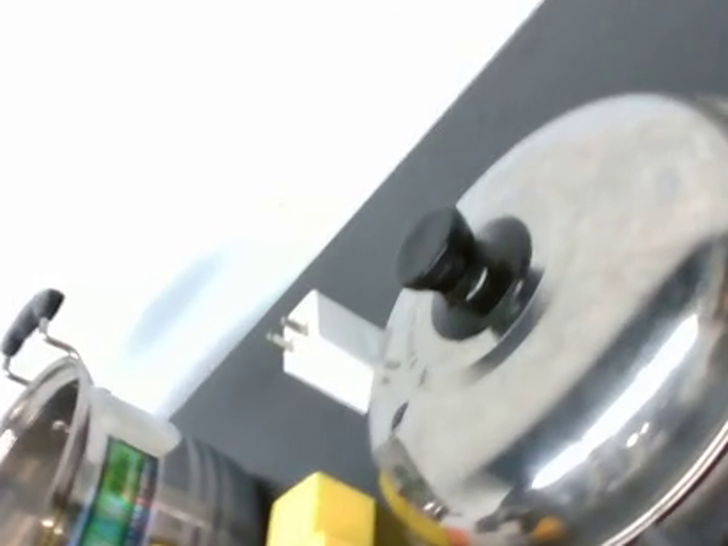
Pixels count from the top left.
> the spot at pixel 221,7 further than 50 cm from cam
yes
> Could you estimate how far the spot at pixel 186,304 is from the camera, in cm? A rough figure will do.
79 cm
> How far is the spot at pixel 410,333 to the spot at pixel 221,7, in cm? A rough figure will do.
28 cm
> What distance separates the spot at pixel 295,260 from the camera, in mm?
775 mm
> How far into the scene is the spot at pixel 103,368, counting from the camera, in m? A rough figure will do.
0.83 m
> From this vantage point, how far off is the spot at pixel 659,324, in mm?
372 mm
